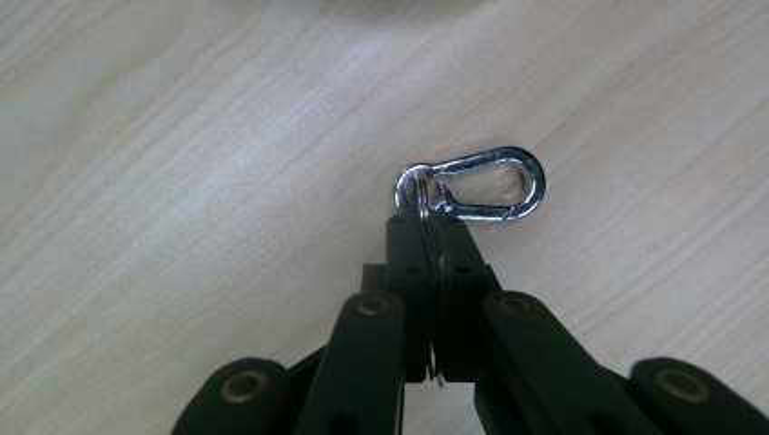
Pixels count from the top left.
| the silver carabiner clip at pixel column 514, row 156 end-to-end length | 0.048 m |
| depth reading for the silver carabiner clip at pixel column 514, row 156 | 0.125 m |
| grip width for the silver carabiner clip at pixel column 514, row 156 | 0.020 m |
